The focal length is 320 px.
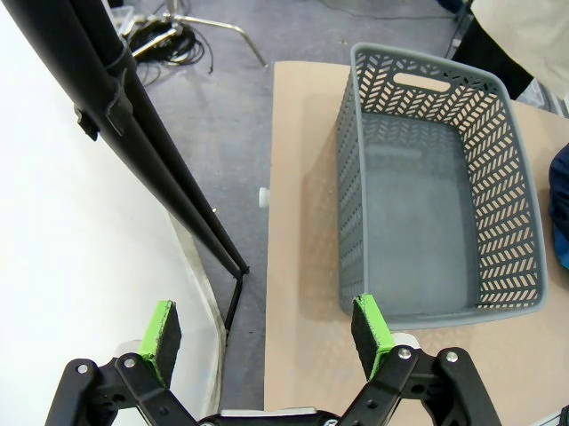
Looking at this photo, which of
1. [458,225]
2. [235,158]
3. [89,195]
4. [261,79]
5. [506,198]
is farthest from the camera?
[261,79]

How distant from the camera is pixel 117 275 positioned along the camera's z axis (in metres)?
0.54

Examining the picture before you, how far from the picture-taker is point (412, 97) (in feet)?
1.33

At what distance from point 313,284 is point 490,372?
0.29 metres

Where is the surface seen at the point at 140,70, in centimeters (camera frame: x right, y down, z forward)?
(-78.7, -80.0, 153.4)

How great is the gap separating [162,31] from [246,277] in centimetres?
147.4

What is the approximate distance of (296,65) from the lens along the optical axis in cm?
46.9

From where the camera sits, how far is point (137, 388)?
0.08m

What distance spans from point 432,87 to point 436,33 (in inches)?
72.34

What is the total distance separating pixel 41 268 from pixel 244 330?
3.100 feet

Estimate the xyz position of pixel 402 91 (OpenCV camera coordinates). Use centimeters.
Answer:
(16.1, -16.8, 39.6)

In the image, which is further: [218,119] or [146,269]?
[218,119]

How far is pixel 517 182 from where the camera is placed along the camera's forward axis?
318mm

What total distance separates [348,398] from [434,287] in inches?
6.89

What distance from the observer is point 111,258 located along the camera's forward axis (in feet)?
1.79

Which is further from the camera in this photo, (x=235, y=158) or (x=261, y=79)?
(x=261, y=79)

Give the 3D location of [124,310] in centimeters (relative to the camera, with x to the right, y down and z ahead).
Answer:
(-28.7, 17.2, 51.8)

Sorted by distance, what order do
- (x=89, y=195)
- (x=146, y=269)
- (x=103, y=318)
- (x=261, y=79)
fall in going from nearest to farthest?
(x=103, y=318) → (x=89, y=195) → (x=146, y=269) → (x=261, y=79)

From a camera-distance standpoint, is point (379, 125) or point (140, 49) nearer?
point (379, 125)

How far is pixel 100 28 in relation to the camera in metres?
0.14

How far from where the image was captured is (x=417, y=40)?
1.72 metres

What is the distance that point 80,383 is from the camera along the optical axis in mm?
73

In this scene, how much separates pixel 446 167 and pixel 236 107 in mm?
1223
